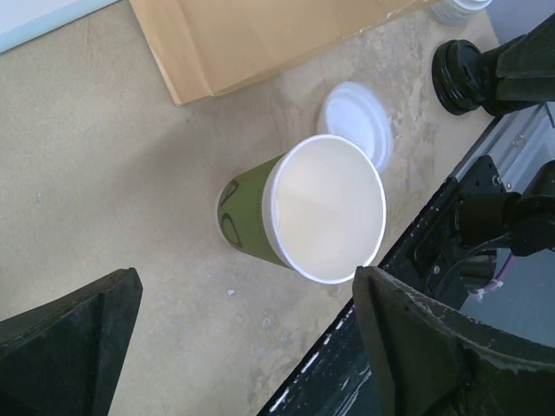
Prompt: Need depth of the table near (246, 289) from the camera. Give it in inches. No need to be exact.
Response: 12 in

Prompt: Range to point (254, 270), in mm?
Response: 321 mm

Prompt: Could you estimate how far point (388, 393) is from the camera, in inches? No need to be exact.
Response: 5 in

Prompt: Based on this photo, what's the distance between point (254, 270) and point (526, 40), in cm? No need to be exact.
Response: 24 cm

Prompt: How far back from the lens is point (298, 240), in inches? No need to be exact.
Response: 12 in

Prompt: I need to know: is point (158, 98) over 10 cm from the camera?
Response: Yes

